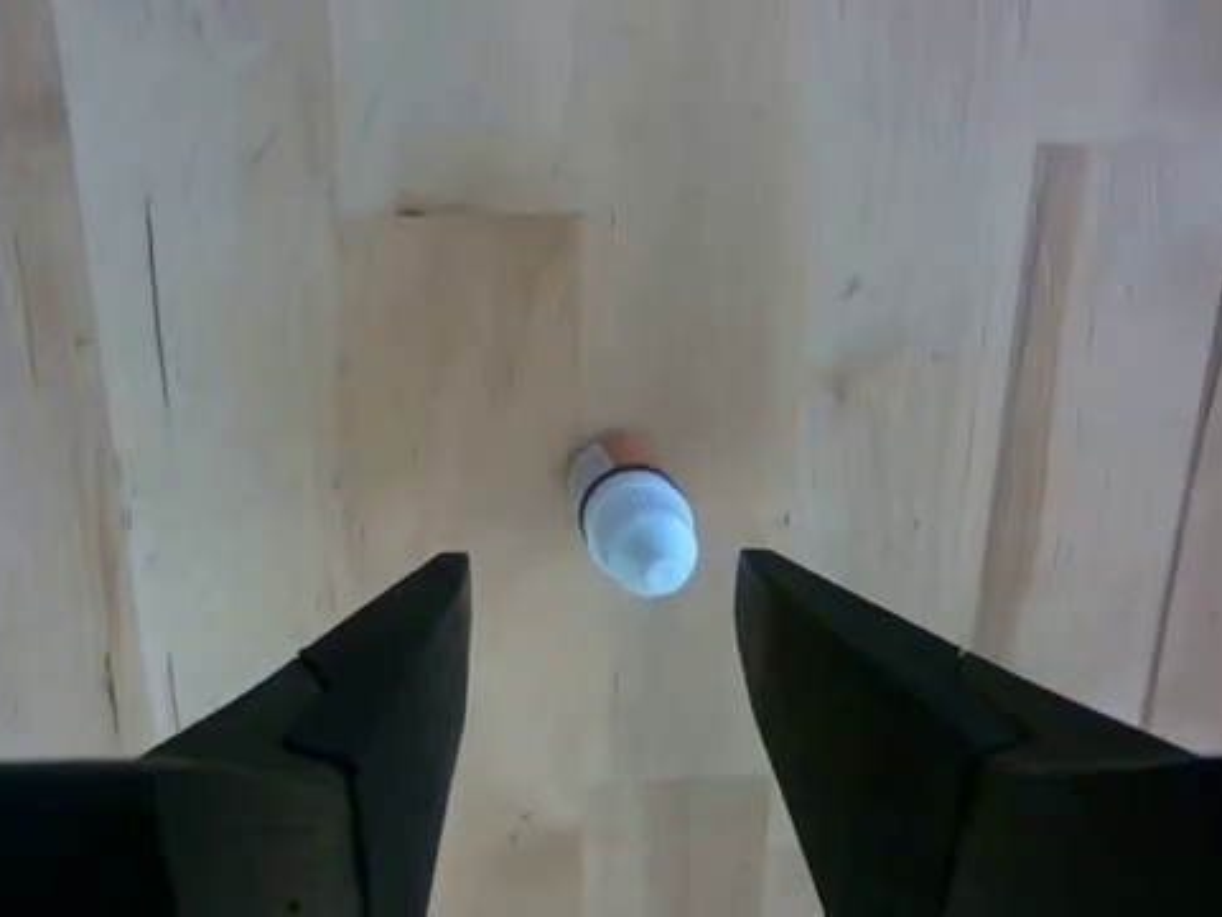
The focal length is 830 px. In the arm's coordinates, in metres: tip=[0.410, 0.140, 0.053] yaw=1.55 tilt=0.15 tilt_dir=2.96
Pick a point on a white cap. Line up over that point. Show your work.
White cap: at (635, 518)
Where the gripper would land: (605, 547)
Error right in the image ≈ 0.004 m
Error up in the image ≈ 0.004 m
Image right, in the arm's axes = (cos(yaw), sin(yaw)) = (cos(1.55), sin(1.55)) = (0.021, 1.000)
Image up, in the arm's axes = (-sin(yaw), cos(yaw)) = (-1.000, 0.021)
Move = error right * image right + error up * image up = 0.004 * (0.021, 1.000) + 0.004 * (-1.000, 0.021) = (-0.004, 0.004) m
New position = tip + move = (0.410, 0.140) + (-0.004, 0.004) = (0.406, 0.144) m
Distance to move = sqrt((-0.004)^2 + 0.004^2) = 0.006 m
Lined up before the move (within 0.02 m)? 0.006 < 0.02, so yes
